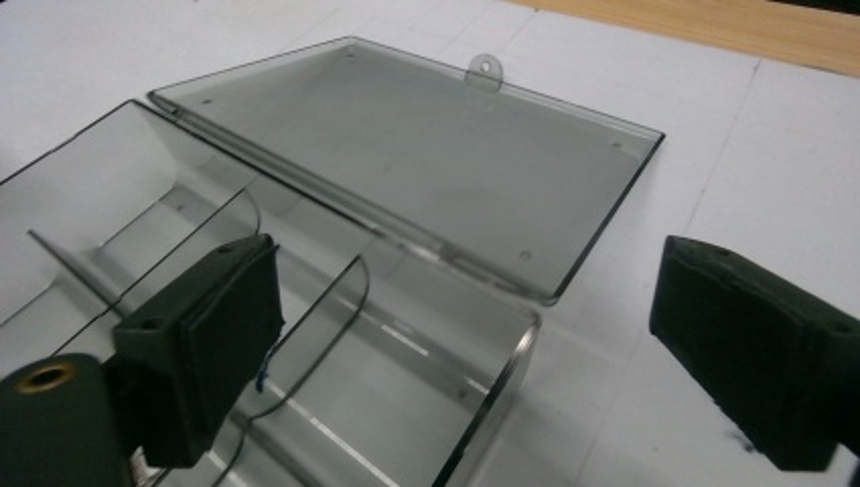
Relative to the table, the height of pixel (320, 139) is 0 inches.
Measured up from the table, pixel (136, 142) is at 1 inch.
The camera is 6 inches above the table.
